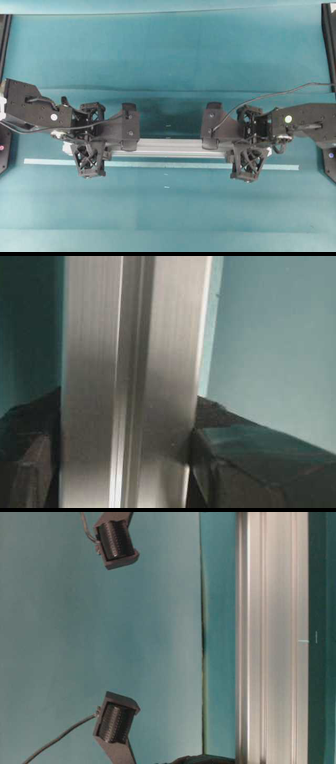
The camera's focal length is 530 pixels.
Operator: Is the spot at [263, 354] in excess of 6 inches from the lens? (Y/N)
Robot: Y
Operator: Depth of the spot at [98, 347] from the viewer? Round it. Reply in plain English.
Robot: Close to 4 inches.
Operator: Would the spot at [208, 351] be more than 4.2 inches from the camera in this shot? (Y/N)
Robot: Y
Operator: 9 inches: is the spot at [72, 423] farther than that from the camera? (Y/N)
Robot: N
